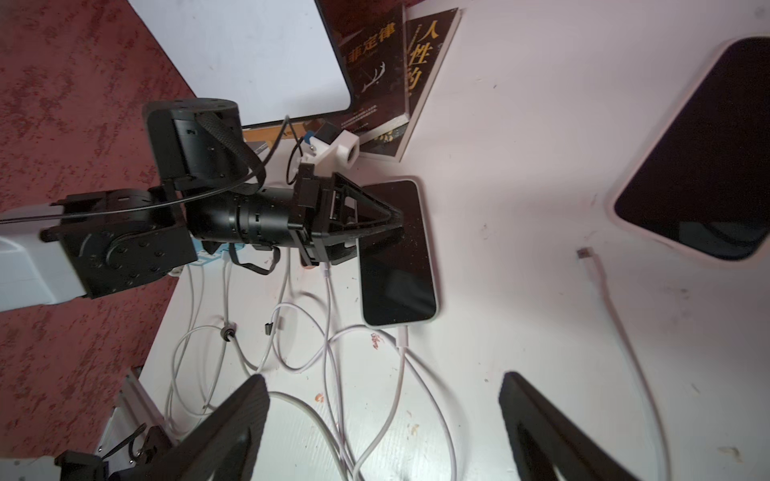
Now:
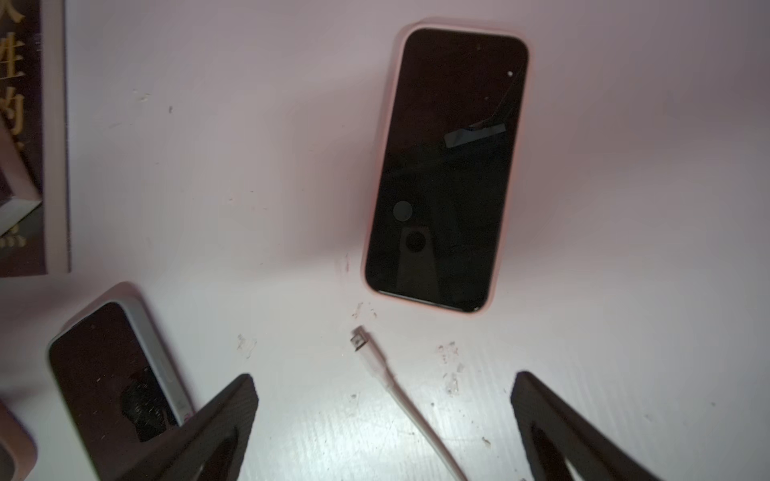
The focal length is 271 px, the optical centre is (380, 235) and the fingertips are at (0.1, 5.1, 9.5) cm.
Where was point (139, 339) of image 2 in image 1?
[420, 203]
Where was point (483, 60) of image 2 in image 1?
out of view
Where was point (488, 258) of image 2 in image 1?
out of view
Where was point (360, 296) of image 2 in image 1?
[597, 225]
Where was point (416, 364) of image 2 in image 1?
[632, 295]
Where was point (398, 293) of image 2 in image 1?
[642, 228]
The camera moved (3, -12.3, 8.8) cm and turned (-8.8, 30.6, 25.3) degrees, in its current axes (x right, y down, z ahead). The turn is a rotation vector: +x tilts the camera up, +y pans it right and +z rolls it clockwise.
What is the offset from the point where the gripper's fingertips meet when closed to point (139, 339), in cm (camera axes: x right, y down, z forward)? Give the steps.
In image 1: (420, 203)
Lens distortion: small
With the camera's turn undone = (420, 203) rotated by (8.8, -30.6, -25.3) degrees = (242, 174)
Disparity in y = 174 - 339 = -165 px
Pixels from centre = 174 - 235 = -61 px
Depth = (focal length * move down - pixels from centre * move ahead) / disparity = (271 * (-12.3) - (-61) * 8.8) / (-165) = (-3333.3 - (-536.8)) / (-165) = -2796.5 / (-165) = 16.9 cm
Right of the camera ~ -15.1 cm
Down from the camera ~ 6.1 cm
Offset = (right, down, depth) - fingertips = (-15.1, 6.1, 16.9) - (0.1, 5.1, 9.5) = (-15.2, 1.0, 7.4) cm
Is that point where the fingertips would close? no
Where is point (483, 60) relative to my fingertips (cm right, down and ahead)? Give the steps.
In image 1: out of view, so can't triangulate
Estimated depth ~ 15.1 cm
Right of the camera ~ 5.8 cm
Down from the camera ~ -9.1 cm
Offset = (right, down, depth) - fingertips = (5.8, -9.1, 15.1) - (0.1, 5.1, 9.5) = (5.7, -14.2, 5.6) cm
Is that point where the fingertips would close? no
